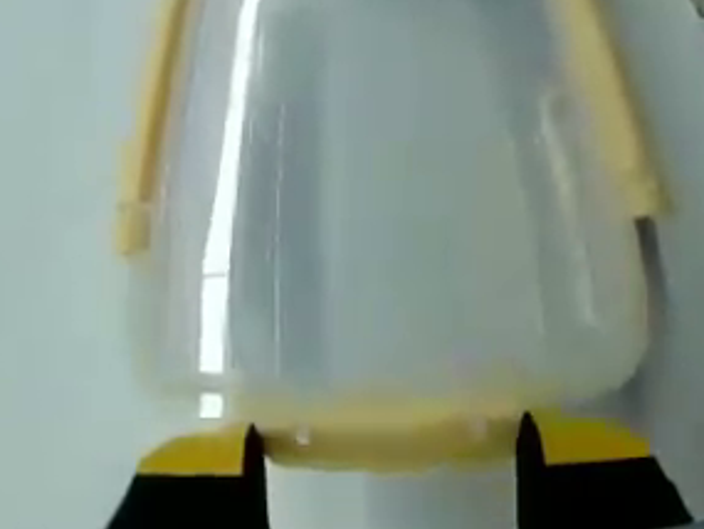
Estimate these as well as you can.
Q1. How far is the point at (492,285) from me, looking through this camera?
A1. 20.0 centimetres

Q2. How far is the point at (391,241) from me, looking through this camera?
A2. 20.8 centimetres

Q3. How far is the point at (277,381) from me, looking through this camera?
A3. 19.8 centimetres

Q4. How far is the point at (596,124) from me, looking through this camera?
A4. 14.0 centimetres

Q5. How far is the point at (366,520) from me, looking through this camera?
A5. 18.1 centimetres

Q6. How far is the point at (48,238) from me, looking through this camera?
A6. 22.3 centimetres

